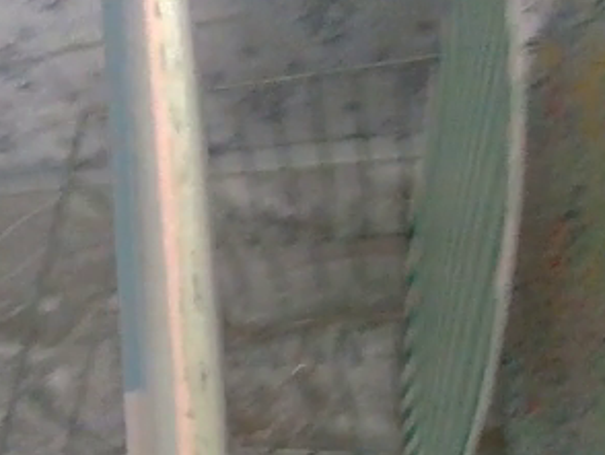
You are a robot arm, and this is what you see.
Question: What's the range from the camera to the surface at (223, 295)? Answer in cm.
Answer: 55.3 cm

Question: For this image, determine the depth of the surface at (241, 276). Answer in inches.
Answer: 22.0 in

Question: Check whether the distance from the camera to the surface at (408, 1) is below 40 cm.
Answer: No

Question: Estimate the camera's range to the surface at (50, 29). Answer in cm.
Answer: 55.8 cm

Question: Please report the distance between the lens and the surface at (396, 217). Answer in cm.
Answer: 56.0 cm

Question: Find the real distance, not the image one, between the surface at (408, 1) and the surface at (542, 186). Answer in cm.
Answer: 15.5 cm

